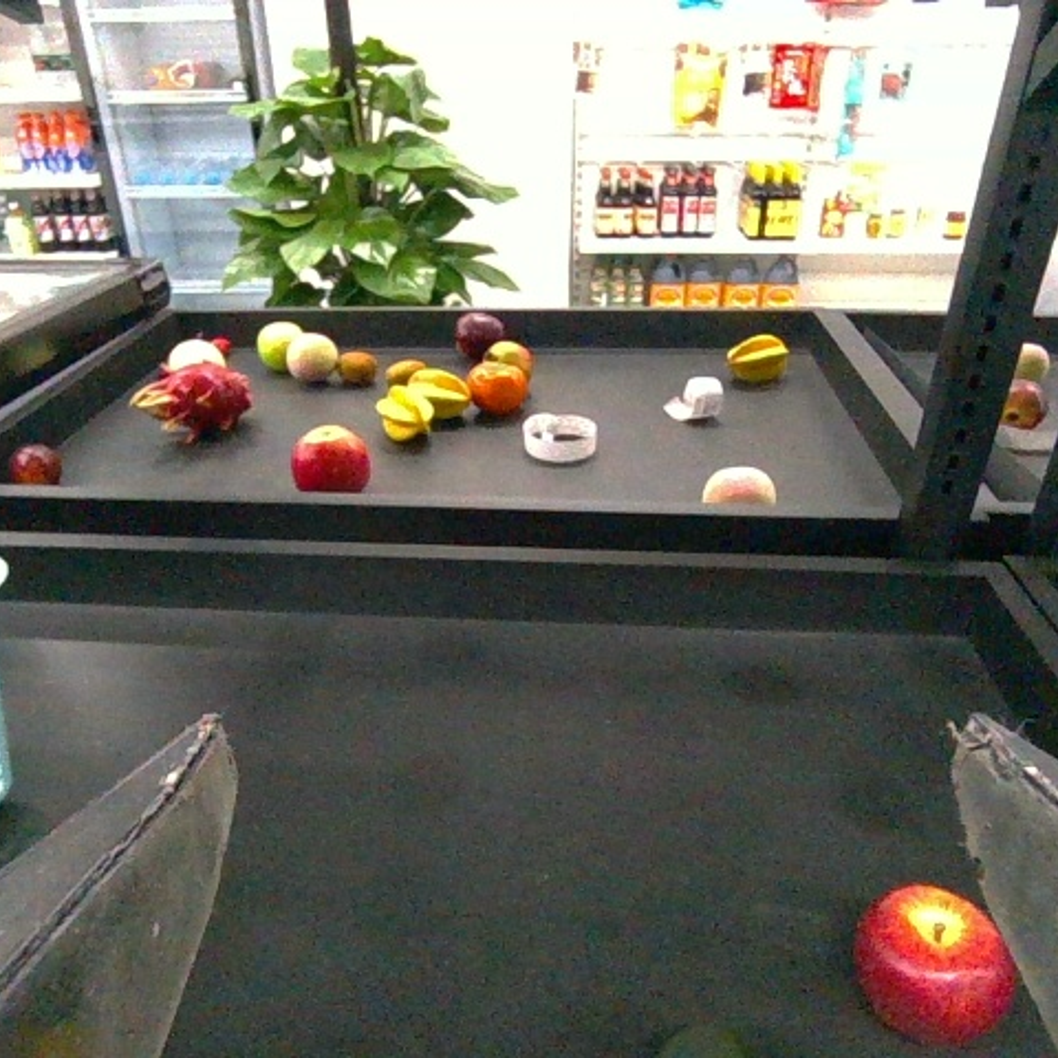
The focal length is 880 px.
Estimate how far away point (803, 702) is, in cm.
73.1
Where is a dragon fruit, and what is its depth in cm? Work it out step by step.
Location: (201, 397)
Endpoints: (155, 416), (247, 385)
Apparent span = sqrt((247 - 155)^2 + (416 - 385)^2) = 97 px
Real span ≈ 13.1 cm
Distance = focal length * real span / apparent span = 880 * 13.1 / 97 = 118.8 cm
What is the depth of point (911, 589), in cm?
78.1
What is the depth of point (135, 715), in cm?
73.2
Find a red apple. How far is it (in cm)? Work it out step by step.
Location: (329, 452)
Endpoints: (292, 458), (369, 458)
Apparent span = 369 - 292 = 77 px
Real span ≈ 9.1 cm
Distance = focal length * real span / apparent span = 880 * 9.1 / 77 = 104.0 cm
